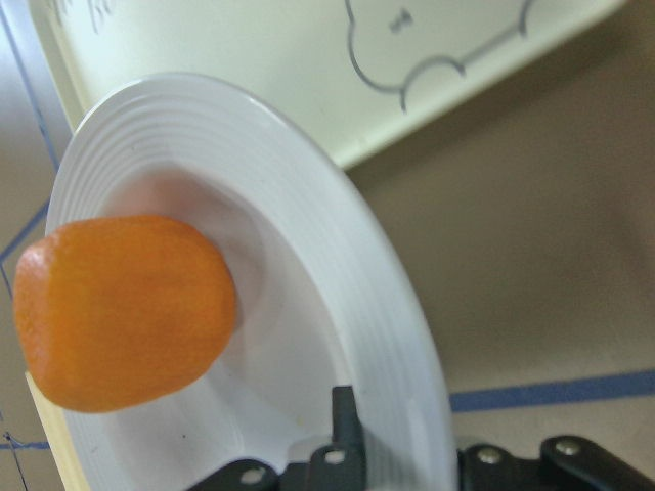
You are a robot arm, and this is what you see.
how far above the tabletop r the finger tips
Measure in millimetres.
78 millimetres

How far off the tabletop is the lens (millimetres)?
196 millimetres

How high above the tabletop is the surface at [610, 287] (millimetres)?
0 millimetres

